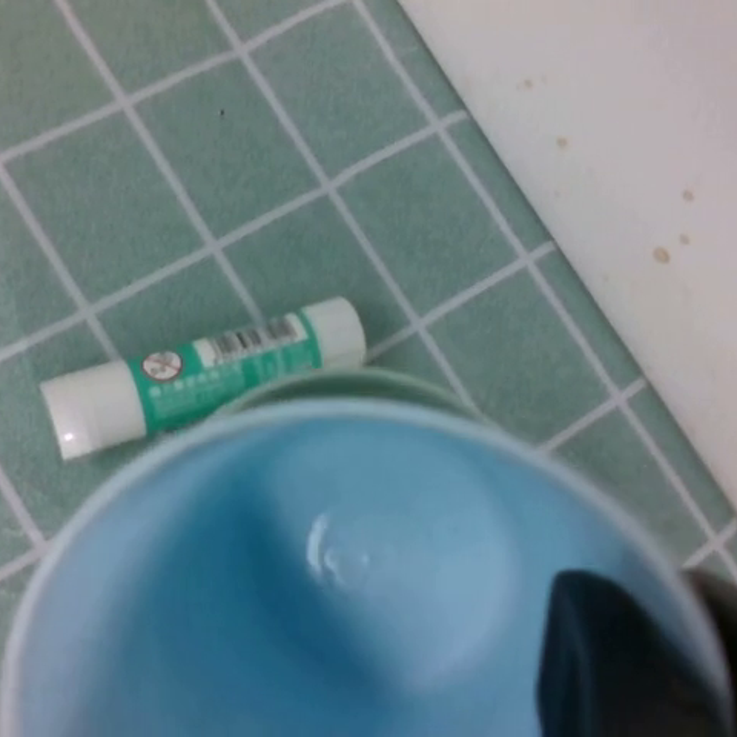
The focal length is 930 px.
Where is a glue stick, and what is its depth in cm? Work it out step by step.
Position in the image: (106, 406)
Opposite edges: (52, 421), (361, 331)
Size in pixels = √((361 − 52)² + (421 − 331)²) = 322 px
True size ≈ 8.6 cm
Distance from the camera = focal length × true size ÷ size in pixels = 930 × 8.6 ÷ 322 = 24.8 cm
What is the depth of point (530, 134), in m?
0.28
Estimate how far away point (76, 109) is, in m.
0.27
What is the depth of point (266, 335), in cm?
24.8
